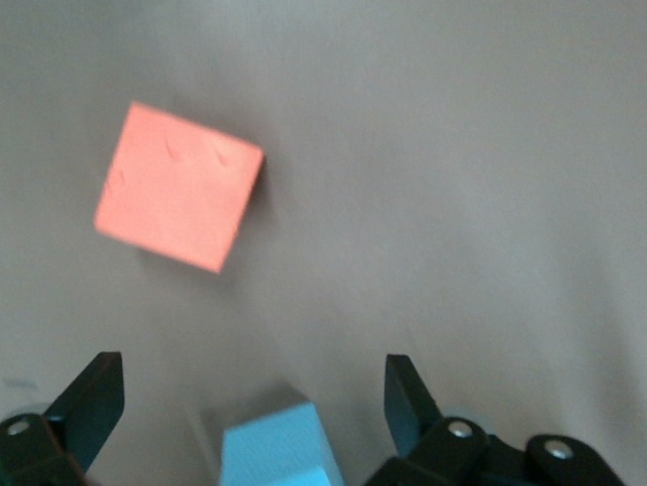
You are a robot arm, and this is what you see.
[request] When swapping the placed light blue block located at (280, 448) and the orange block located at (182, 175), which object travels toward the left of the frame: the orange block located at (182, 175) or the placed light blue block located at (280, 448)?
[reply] the placed light blue block
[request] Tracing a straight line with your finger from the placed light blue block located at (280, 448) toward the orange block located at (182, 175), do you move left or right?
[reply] left
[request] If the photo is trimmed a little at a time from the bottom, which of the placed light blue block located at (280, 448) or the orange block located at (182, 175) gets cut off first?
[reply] the placed light blue block
